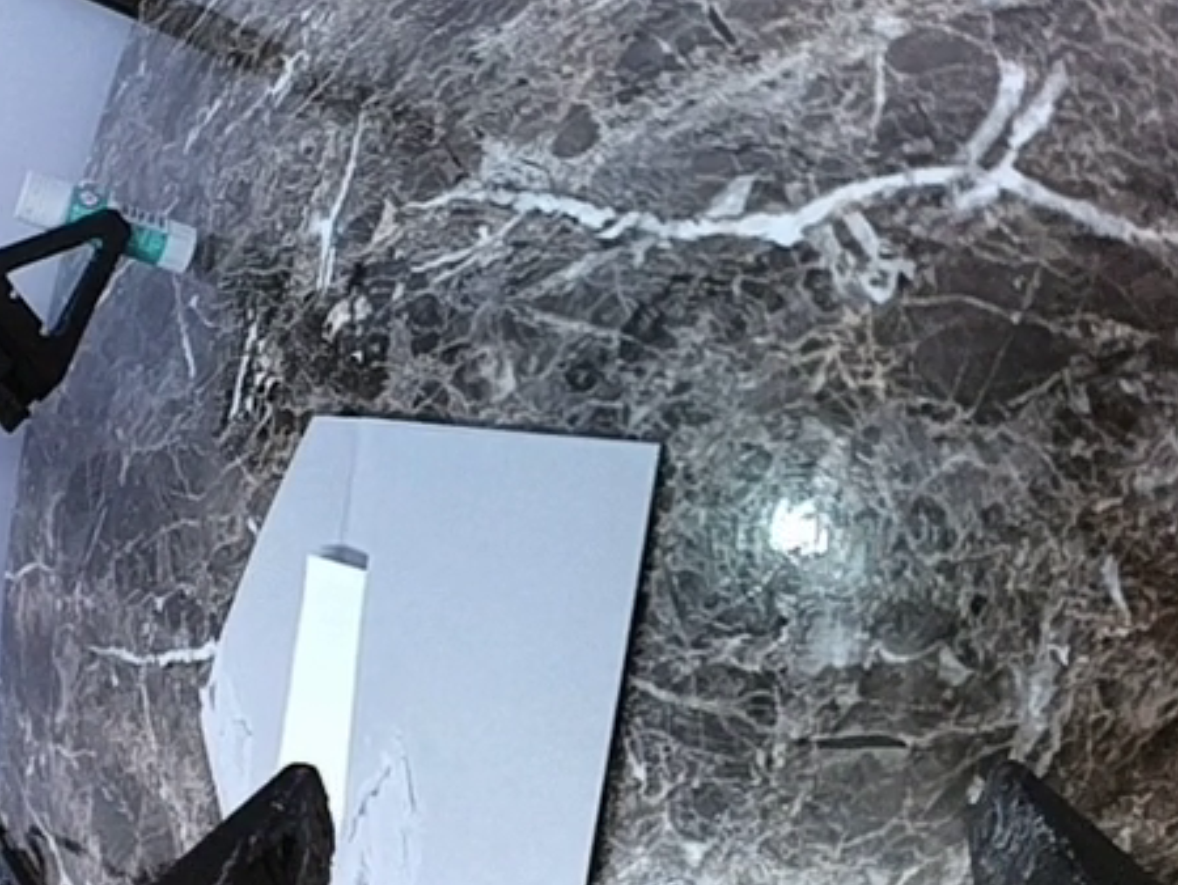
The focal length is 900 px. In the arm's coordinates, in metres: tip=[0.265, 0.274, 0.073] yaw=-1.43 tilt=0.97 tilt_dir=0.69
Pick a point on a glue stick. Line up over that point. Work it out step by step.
Glue stick: at (53, 202)
Going straight down, the gripper lands at: (879, 757)
Offset right in the image: about -0.317 m
Offset up in the image: about 0.193 m
Image right, in the arm's axes = (cos(yaw), sin(yaw)) = (cos(-1.43), sin(-1.43)) = (0.140, -0.990)
Image up, in the arm's axes = (-sin(yaw), cos(yaw)) = (0.990, 0.140)
Move = offset right * image right + offset up * image up = -0.317 * (0.140, -0.990) + 0.193 * (0.990, 0.140) = (0.147, 0.341) m
Goal = tip + move = (0.265, 0.274) + (0.147, 0.341) = (0.412, 0.615) m
Length of the move = sqrt(0.147^2 + 0.341^2) = 0.371 m
Already lined up (within 0.02 m)? 0.371 >= 0.02, so no
